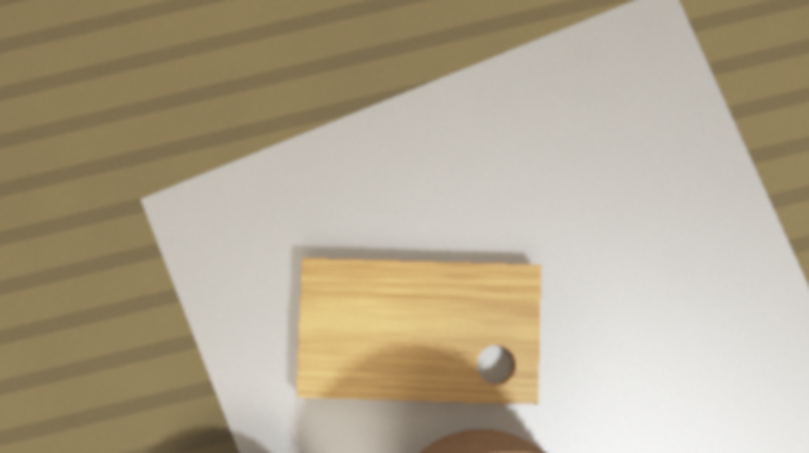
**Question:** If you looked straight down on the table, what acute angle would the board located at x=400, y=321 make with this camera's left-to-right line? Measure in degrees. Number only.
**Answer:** 2

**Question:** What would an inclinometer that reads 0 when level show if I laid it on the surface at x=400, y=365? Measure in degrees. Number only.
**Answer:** 0

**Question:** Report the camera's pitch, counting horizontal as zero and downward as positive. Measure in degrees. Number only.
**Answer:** 81

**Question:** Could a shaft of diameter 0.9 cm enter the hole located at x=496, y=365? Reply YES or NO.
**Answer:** YES

